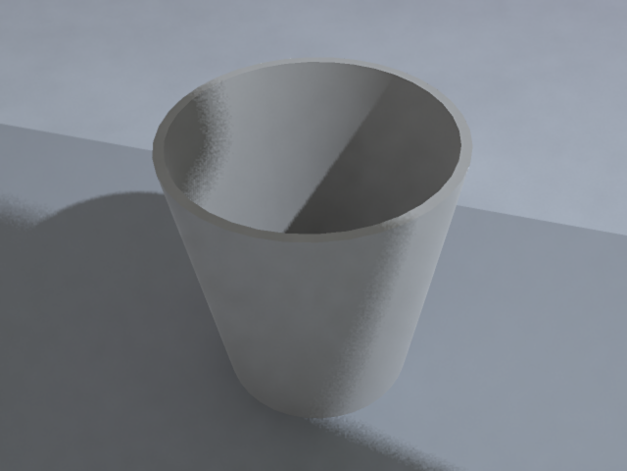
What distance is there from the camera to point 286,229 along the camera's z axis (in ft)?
0.904

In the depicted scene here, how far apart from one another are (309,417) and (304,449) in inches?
0.46

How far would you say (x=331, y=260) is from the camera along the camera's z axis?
0.187 meters

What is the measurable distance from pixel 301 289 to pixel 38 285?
0.472 feet

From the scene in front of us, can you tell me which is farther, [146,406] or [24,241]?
[24,241]

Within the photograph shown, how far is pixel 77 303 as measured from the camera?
0.951 ft

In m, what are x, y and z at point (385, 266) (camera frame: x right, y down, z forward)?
(0.018, 0.008, 0.195)

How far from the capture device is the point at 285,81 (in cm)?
24.7

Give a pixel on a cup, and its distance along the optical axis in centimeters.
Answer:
[313, 178], 26.6 centimeters

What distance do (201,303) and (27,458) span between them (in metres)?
0.080

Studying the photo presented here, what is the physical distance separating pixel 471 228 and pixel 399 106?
0.303 ft

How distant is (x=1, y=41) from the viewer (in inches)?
17.56

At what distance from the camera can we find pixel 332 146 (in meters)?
0.259

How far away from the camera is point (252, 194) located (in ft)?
0.858

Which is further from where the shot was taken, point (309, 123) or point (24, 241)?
point (24, 241)

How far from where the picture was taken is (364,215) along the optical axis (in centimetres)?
26.9

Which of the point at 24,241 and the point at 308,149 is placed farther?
the point at 24,241

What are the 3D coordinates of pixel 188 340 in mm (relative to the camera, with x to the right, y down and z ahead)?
(-44, 37, 275)
